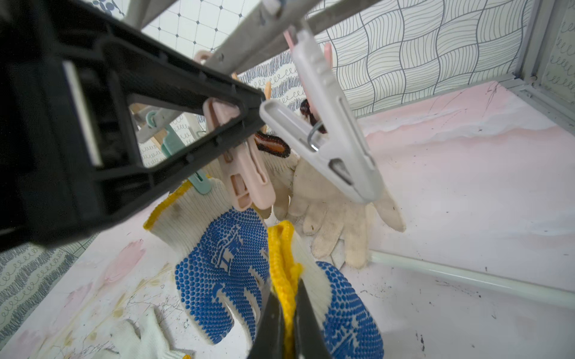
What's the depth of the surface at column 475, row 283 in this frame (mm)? 216
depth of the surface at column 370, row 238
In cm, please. 29.4
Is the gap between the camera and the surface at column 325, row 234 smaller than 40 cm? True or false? true
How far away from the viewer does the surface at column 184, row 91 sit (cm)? 9.3
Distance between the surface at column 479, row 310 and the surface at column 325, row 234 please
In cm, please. 16.9
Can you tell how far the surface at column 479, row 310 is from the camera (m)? 0.201
